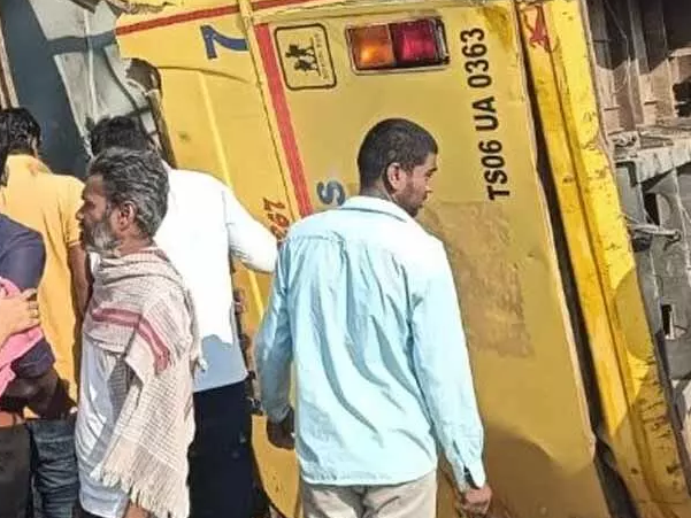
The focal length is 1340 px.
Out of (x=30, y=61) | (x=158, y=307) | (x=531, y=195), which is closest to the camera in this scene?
(x=158, y=307)

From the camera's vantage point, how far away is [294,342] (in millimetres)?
3205

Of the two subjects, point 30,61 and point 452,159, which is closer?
point 452,159

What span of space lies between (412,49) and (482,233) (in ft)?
1.72

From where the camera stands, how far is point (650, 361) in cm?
357

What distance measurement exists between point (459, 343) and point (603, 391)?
67 cm

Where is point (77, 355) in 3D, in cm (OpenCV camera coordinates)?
(-76, 28, 378)

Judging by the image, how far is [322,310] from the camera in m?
3.15

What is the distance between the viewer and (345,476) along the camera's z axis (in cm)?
315

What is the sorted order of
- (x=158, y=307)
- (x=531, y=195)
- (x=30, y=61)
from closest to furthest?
(x=158, y=307) < (x=531, y=195) < (x=30, y=61)

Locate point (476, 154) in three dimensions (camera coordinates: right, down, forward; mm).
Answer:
(344, -275, 3552)

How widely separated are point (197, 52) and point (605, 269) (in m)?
1.45

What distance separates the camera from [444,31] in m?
3.50

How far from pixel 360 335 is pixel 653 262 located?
967 millimetres

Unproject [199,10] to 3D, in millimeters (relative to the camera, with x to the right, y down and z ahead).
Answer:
(-447, -760, 4082)

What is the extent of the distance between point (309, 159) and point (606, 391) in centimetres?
108

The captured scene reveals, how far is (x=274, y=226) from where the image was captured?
4082mm

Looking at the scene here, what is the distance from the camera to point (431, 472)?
320cm

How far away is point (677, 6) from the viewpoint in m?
4.53

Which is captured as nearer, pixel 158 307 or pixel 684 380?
pixel 158 307

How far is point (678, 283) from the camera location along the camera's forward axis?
3725mm

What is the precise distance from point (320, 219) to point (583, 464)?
1069 mm
